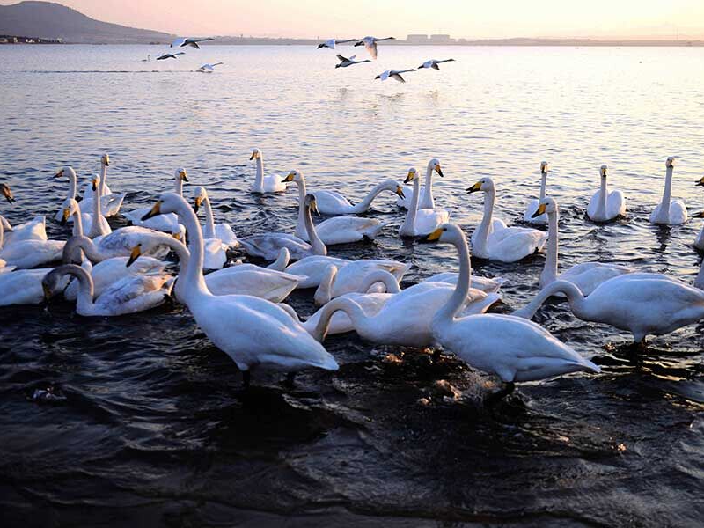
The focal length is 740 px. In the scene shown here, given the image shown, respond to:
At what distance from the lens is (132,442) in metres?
6.24

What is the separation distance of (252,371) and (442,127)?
24.8 meters

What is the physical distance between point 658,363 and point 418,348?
8.43 ft

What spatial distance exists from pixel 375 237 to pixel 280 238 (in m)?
2.45

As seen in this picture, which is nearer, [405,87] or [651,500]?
[651,500]

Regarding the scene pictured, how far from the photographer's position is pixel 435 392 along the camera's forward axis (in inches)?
280

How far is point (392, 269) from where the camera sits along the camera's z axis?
9.63m

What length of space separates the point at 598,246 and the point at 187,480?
353 inches

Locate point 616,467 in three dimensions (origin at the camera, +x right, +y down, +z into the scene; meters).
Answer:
(2.13, 1.64, 5.89)

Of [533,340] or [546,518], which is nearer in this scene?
[546,518]

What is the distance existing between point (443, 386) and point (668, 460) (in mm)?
2136

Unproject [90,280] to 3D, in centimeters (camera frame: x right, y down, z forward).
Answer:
(-321, 20, 909)

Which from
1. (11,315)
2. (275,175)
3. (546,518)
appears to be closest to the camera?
(546,518)

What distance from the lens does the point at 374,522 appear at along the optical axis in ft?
17.3

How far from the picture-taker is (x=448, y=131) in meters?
29.0

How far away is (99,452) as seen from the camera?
20.0 ft

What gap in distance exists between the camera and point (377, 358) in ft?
26.0

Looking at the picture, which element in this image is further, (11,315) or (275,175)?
(275,175)

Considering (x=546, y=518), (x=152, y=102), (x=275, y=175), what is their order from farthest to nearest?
(x=152, y=102) → (x=275, y=175) → (x=546, y=518)

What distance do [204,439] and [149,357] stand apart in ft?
6.24

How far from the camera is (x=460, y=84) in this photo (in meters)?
60.0

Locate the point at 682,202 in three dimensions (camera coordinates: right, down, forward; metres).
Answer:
(6.47, -1.20, 14.32)

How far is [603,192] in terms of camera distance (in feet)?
46.5
